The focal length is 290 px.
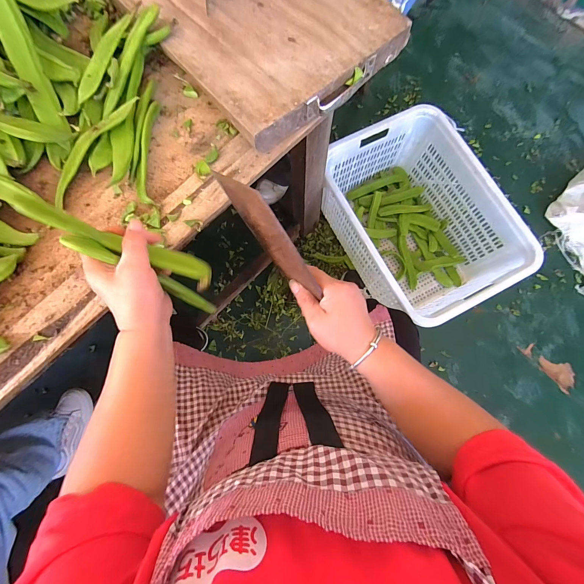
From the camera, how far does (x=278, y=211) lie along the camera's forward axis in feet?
3.883

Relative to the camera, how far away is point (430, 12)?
1.443 metres

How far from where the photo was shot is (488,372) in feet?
3.545

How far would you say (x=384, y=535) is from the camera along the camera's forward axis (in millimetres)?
179

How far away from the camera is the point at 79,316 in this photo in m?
0.398

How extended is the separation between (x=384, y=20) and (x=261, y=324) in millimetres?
869

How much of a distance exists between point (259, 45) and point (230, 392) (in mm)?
563

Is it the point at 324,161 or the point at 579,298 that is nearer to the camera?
the point at 324,161

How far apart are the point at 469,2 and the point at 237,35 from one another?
69.57 inches

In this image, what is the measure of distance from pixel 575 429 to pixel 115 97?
1638mm

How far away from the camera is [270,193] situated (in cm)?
106.4

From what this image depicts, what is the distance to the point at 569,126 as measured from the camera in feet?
4.270

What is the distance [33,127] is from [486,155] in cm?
150.3

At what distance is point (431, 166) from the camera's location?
104.4 centimetres

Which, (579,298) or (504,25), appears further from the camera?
(504,25)

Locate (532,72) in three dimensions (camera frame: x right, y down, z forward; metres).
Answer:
(1.100, -1.005, 1.345)

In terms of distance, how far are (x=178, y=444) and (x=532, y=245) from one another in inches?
39.21

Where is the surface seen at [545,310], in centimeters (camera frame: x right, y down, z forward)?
(95.4, 7.0, 110.4)

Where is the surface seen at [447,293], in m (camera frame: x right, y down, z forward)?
(0.576, 0.005, 1.088)

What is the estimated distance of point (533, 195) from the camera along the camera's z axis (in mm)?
1212

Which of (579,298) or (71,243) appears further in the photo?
(579,298)

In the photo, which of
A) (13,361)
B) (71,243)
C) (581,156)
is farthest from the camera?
(581,156)

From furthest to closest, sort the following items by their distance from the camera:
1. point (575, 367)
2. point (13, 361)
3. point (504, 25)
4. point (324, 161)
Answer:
1. point (504, 25)
2. point (575, 367)
3. point (324, 161)
4. point (13, 361)
